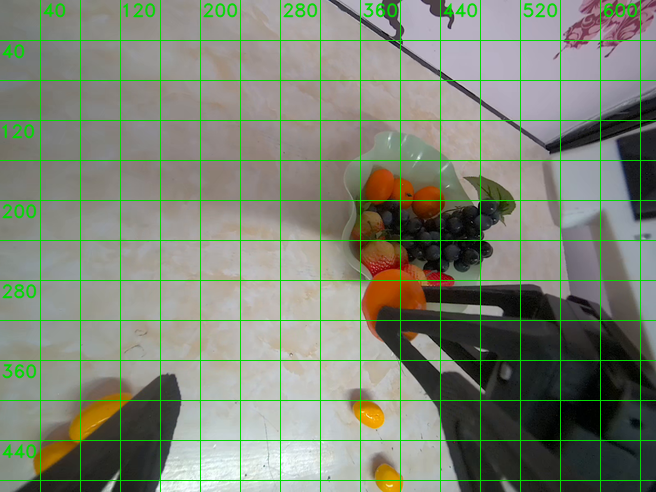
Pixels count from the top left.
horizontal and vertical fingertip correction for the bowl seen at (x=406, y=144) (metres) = right: 0.14 and up: 0.02
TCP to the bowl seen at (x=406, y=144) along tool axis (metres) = 0.31
